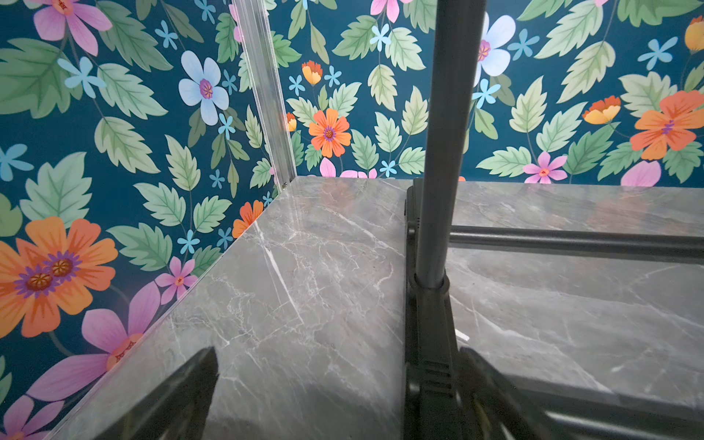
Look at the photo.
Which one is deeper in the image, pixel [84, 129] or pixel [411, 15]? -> pixel [411, 15]
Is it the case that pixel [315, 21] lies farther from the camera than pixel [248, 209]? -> no
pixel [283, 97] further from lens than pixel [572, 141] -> yes
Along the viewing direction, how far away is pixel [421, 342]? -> 6.7 in
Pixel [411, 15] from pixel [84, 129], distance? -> 17.0 in
